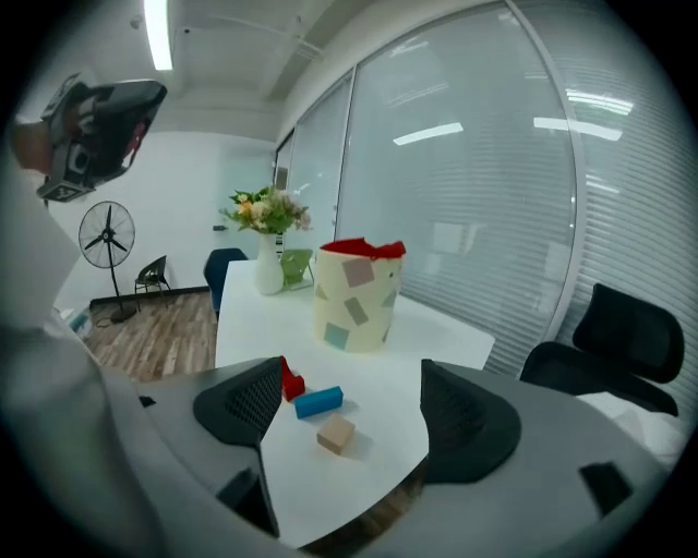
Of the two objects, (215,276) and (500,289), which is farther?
(215,276)

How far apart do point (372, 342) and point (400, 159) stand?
75.1cm

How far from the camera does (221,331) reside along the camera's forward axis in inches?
11.86

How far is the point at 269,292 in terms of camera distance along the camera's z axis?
51.8 cm

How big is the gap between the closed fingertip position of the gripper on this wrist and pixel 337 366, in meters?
0.19

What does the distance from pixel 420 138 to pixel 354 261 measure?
0.68 m

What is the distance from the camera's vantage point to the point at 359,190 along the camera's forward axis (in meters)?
0.84

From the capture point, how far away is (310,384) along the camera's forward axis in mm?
223

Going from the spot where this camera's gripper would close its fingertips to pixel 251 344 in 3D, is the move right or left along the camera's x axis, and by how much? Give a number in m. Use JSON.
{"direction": "left", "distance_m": 0.189}

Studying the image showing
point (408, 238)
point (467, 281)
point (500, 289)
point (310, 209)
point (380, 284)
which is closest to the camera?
point (380, 284)

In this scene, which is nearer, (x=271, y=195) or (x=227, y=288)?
(x=271, y=195)

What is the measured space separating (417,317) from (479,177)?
505mm

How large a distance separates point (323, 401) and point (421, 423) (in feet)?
0.44

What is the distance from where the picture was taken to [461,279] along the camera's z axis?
19.56 inches

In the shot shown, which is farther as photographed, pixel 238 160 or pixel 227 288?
pixel 238 160

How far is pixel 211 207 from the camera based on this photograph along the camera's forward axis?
6.072 ft

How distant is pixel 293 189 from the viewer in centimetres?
155.7

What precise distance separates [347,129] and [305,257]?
931 mm

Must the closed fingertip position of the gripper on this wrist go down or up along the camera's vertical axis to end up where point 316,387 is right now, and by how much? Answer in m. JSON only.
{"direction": "down", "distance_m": 0.109}

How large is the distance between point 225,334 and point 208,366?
1.24 meters

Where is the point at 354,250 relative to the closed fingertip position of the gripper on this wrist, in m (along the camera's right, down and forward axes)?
(0.013, -0.099, 0.152)

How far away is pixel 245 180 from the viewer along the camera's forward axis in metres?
2.01

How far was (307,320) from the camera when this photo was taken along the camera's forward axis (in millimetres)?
400

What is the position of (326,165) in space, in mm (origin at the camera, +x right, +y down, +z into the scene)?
(-177, -833, 1053)

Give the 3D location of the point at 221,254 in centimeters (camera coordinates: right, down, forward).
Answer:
(-119.2, -23.1, 128.8)

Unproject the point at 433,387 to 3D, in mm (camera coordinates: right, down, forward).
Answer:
(42, 55, 69)

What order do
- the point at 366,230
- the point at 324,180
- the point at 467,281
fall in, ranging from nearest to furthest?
the point at 467,281
the point at 366,230
the point at 324,180
